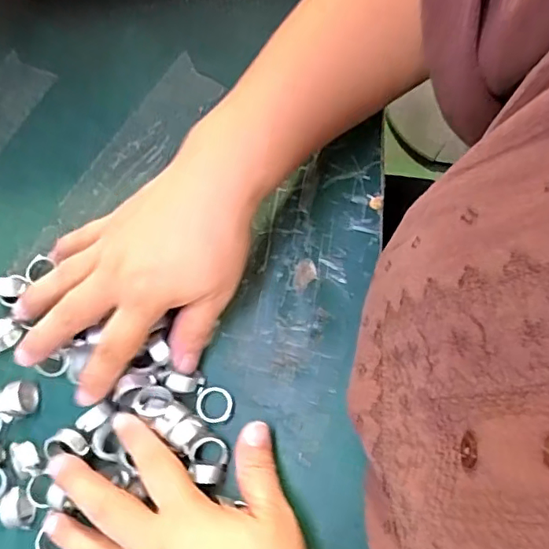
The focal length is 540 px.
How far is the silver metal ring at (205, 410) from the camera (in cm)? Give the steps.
Endpoints: (194, 405), (234, 405)
Real span ≈ 2.4 cm
Span in the image = 234 - 194 = 40 px
Distance = focal length · real span / span in the image = 540 · 2.4 / 40 = 32.4 cm
